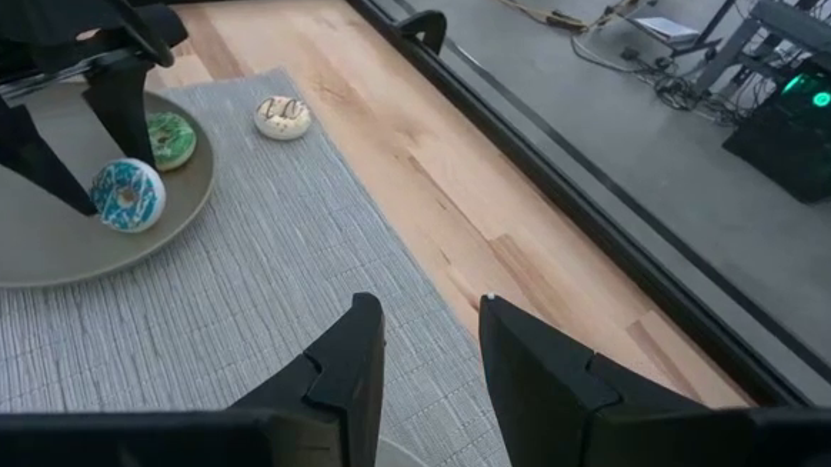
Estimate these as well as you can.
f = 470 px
Query: If the robot kept only the right half of the image, would the part of the grey round plate at pixel (10,239) still be visible?
[a] no
[b] yes
Result: [a]
Query: In a left-to-right scan of the image, is the grey round plate at pixel (10,239) met after or before the midpoint?
[a] before
[b] after
Result: [a]
Query: From the viewpoint of someone looking back toward the camera, is the green donut on their left or right?
[a] left
[b] right
Result: [b]
